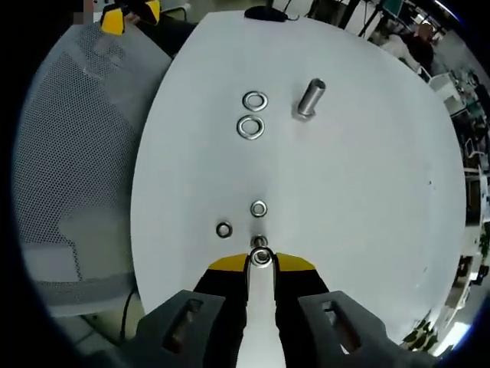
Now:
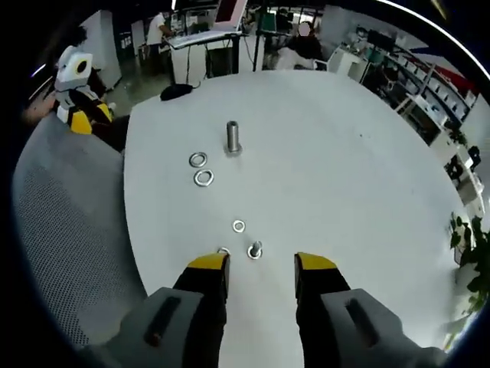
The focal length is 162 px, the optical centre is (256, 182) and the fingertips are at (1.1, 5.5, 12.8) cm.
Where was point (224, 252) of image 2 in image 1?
[227, 229]
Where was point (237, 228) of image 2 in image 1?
[256, 210]
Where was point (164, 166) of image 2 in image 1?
[212, 92]
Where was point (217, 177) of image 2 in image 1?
[266, 134]
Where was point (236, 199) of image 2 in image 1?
[274, 175]
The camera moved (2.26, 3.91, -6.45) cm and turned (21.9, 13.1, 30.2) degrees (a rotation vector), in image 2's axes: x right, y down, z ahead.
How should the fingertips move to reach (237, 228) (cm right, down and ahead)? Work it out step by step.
In image 1: (256, 210)
Lens distortion: small
Corrected for the turn = (256, 210) rotated by (-21.9, -13.1, -30.2) degrees = (252, 286)
Shift in y = 286 − 228 = 58 px
Pixels from centre = 286 − 182 = 104 px
Depth = (focal length × move down − pixels from centre × move ahead) ÷ shift = (162 × 3.91 − 104 × (-6.45)) ÷ 58 = (633.42 − (-670.8)) ÷ 58 = 1304.22 ÷ 58 = 22.5 cm
Right of the camera = (x − centre x) × depth ÷ focal length = (237 − 256) × 22.5 ÷ 162 = -2.6 cm
Down from the camera = (y − centre y) × depth ÷ focal length = (228 − 182) × 22.5 ÷ 162 = 6.4 cm
From the fingertips = (right, down, depth) − fingertips = (-2.6, 6.4, 22.5) − (1.1, 5.5, 12.8) = (-3.7, 0.9, 9.7) cm
Between the fingers? no
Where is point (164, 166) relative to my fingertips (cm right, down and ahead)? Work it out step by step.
In image 1: (212, 92)
Lens distortion: too large to triangulate
Estimated depth ≈ 28.3 cm
Right of the camera ≈ -18.0 cm
Down from the camera ≈ -3.2 cm
From the fingertips = (right, down, depth) − fingertips = (-18.0, -3.2, 28.3) − (1.1, 5.5, 12.8) = (-19.1, -8.7, 15.5) cm
Between the fingers? no
